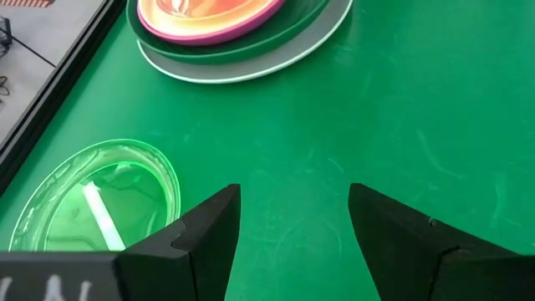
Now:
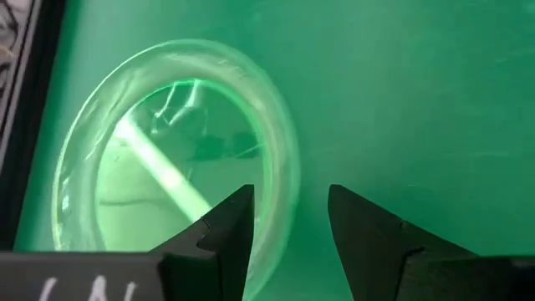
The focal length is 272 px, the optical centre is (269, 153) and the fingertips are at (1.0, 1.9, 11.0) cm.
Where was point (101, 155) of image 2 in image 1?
[61, 200]
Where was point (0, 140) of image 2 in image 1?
out of view
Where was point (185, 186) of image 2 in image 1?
[114, 230]
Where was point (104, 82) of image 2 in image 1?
[77, 154]
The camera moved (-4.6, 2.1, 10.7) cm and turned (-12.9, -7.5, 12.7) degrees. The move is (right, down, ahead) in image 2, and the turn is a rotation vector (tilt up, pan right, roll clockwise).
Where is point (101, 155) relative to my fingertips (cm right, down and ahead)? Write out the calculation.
Same point in image 1: (61, 200)
Lens distortion: small, but there's too little parallax to triangulate reliably
Estimated depth ≈ 17.2 cm
Right of the camera ≈ -10.8 cm
Down from the camera ≈ 0.2 cm
Offset = (right, down, depth) − fingertips = (-10.8, 0.2, 17.2) − (1.0, 1.9, 11.0) = (-11.8, -1.7, 6.2) cm
Between the fingers? no
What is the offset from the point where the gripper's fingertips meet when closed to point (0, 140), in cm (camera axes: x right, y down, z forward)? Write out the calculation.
Same point in image 1: out of view, so can't triangulate
Estimated depth ≈ 19.7 cm
Right of the camera ≈ -19.8 cm
Down from the camera ≈ -1.0 cm
Offset = (right, down, depth) − fingertips = (-19.8, -1.0, 19.7) − (1.0, 1.9, 11.0) = (-20.8, -2.9, 8.7) cm
Between the fingers? no
